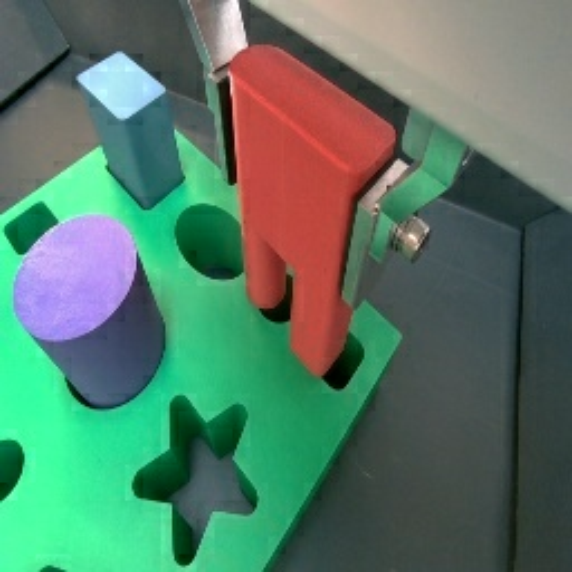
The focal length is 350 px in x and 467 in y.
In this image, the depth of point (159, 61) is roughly 14.3 inches.
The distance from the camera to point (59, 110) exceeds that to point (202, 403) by 7.2 inches.
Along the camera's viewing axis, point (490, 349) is 9.7 inches out.
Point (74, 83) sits 14.8 inches from the camera.
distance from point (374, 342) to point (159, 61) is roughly 12.5 inches
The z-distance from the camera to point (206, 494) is 7.8 inches.
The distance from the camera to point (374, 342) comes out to 7.5 inches.
